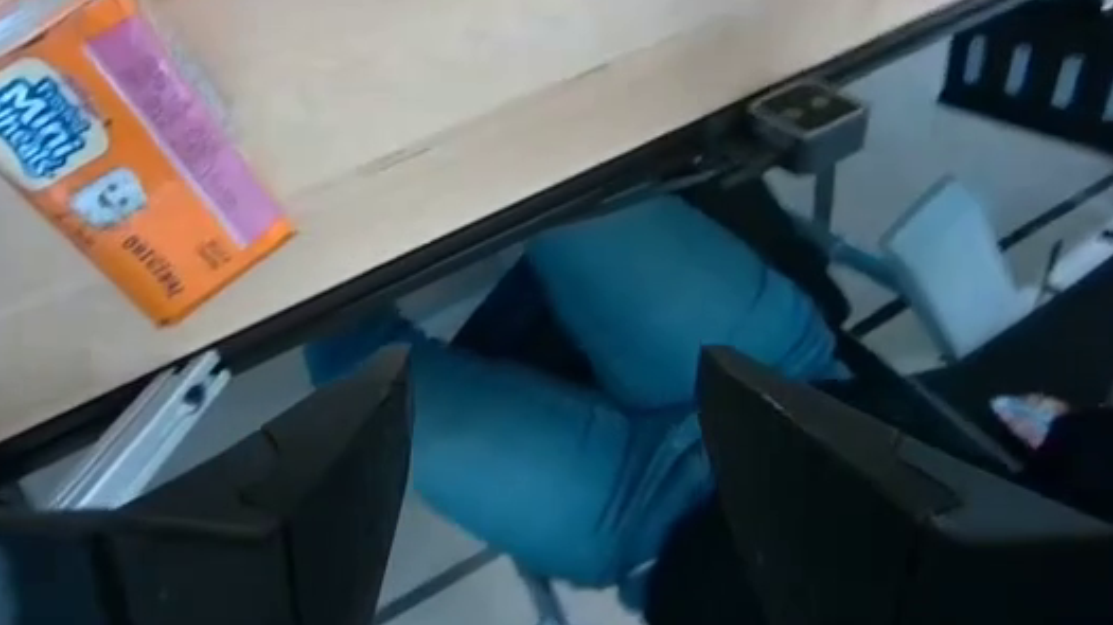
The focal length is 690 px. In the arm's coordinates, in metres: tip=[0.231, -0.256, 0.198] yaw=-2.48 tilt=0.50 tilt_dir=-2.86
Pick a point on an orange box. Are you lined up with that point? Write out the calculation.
Orange box: pixel (58, 81)
Going straight down, the gripper lands at: (287, 68)
Error right in the picture ≈ -0.066 m
Error up in the picture ≈ 0.034 m
Picture right, in the arm's axes = (cos(yaw), sin(yaw)) = (cos(-2.48), sin(-2.48)) = (-0.789, -0.614)
Picture up, in the arm's axes = (-sin(yaw), cos(yaw)) = (0.614, -0.789)
Move = error right * picture right + error up * picture up = -0.066 * (-0.789, -0.614) + 0.034 * (0.614, -0.789) = (0.073, 0.014) m
Goal = tip + move = (0.231, -0.256) + (0.073, 0.014) = (0.304, -0.242) m
Length of the move = sqrt(0.073^2 + 0.014^2) = 0.074 m
Lined up (within 0.02 m)? 0.074 >= 0.02, so no
